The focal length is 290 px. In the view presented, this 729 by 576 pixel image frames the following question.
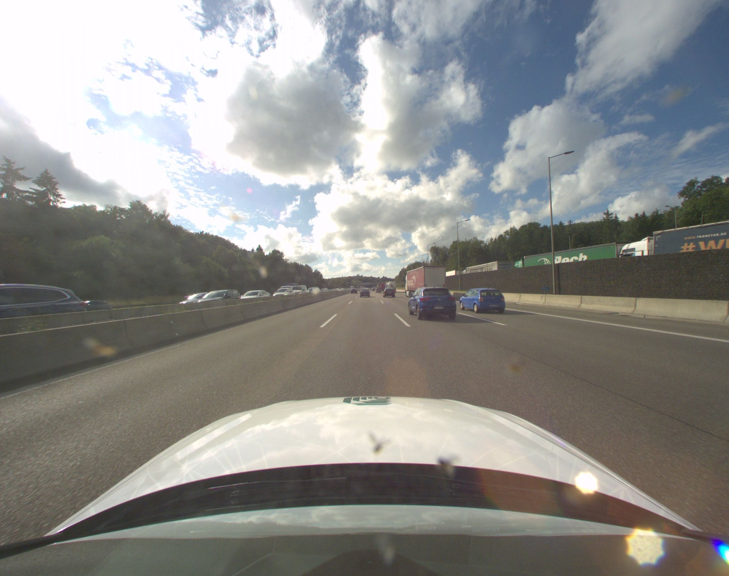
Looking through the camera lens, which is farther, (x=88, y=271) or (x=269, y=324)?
(x=88, y=271)

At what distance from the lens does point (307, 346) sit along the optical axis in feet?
25.6

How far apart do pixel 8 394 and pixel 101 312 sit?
177 inches

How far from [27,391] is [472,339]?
9125mm

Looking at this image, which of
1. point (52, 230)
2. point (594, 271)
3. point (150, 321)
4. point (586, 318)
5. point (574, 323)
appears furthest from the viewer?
point (52, 230)

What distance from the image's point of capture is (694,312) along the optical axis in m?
11.6

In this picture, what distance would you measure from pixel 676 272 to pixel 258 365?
879 inches

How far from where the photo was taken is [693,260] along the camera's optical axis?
51.4 ft

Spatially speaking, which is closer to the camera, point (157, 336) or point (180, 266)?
point (157, 336)

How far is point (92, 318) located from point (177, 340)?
213 centimetres

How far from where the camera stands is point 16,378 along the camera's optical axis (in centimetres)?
498

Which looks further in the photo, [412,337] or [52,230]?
[52,230]

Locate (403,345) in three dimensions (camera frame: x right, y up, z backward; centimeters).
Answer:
(101, -148, -755)

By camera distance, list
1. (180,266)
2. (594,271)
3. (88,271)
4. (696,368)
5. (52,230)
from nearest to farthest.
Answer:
(696,368) < (594,271) < (88,271) < (52,230) < (180,266)

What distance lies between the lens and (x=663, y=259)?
17063 millimetres

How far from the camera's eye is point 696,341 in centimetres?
764

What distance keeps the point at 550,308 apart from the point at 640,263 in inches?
238

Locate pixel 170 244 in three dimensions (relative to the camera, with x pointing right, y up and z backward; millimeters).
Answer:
(-49503, 11078, -73881)

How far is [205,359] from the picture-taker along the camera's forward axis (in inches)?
258

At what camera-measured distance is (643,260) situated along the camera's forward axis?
1810cm

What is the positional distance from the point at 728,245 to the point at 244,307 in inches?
1055

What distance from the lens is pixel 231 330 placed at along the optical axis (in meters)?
11.0

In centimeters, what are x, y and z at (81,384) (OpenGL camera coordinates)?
(-475, -159, -486)
